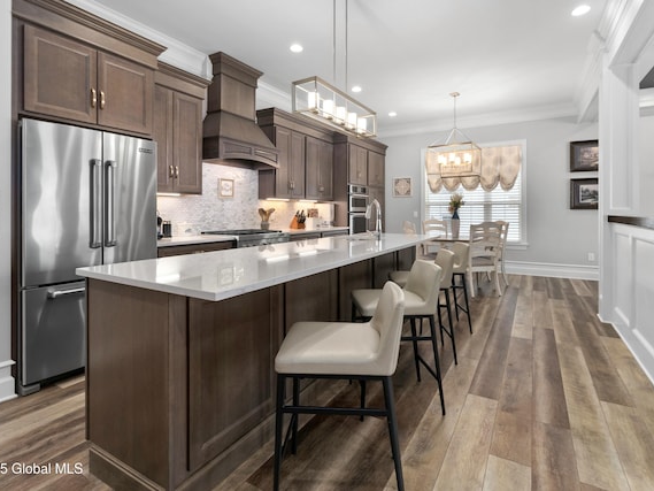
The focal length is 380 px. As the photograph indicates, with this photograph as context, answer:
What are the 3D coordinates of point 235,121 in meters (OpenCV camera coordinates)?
(-1.05, -1.41, 4.37)

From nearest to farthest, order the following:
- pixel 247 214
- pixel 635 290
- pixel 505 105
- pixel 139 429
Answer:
pixel 139 429 < pixel 635 290 < pixel 247 214 < pixel 505 105

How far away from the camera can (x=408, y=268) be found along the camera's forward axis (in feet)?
13.0

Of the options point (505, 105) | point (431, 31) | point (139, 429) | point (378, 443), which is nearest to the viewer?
point (139, 429)

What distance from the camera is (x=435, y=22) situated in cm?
356

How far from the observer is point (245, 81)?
4.61m

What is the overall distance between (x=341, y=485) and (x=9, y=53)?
296 centimetres

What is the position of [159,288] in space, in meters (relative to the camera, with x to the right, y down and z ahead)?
(-0.55, 0.14, 1.27)

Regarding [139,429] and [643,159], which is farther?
[643,159]

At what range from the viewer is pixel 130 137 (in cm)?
293

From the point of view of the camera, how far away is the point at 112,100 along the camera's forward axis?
112 inches

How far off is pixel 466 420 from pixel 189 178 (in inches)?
129

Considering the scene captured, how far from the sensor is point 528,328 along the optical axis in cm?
362

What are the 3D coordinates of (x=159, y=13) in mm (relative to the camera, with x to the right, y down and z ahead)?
(-1483, -2051, 3404)

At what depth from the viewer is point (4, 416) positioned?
2.12m

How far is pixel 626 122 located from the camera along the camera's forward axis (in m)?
3.47

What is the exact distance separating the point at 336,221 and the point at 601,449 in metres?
5.18

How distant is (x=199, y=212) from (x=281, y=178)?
4.10 feet

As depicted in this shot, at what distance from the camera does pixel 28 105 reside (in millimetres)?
2412

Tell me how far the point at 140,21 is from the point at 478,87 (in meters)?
4.24

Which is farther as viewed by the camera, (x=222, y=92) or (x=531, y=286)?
(x=531, y=286)

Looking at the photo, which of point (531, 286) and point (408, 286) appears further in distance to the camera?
point (531, 286)

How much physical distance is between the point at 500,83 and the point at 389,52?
6.38 feet
